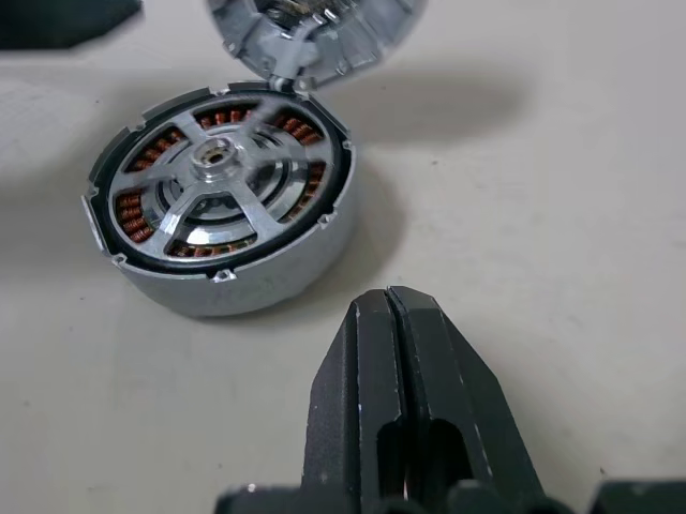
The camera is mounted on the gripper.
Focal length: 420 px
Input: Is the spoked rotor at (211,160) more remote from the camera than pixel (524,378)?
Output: Yes.
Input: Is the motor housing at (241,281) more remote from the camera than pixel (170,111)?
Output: No.
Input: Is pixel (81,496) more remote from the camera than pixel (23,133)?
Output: No.
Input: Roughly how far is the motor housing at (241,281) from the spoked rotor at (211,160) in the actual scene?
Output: 48 millimeters.
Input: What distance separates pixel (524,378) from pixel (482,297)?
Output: 29 millimeters.
